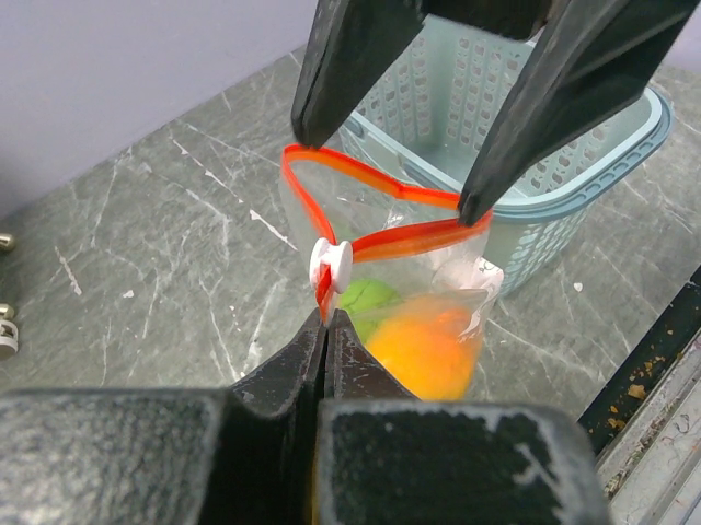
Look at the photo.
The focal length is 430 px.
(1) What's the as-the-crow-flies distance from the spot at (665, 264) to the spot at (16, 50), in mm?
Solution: They're about 785 mm apart.
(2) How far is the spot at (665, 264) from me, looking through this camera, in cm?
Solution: 43.9 cm from the camera.
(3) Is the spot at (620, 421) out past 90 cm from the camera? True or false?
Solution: false
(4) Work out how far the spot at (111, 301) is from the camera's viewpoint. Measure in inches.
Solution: Estimated at 19.8 in.
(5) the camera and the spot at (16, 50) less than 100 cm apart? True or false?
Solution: true
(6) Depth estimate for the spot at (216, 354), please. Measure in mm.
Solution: 445 mm or so.
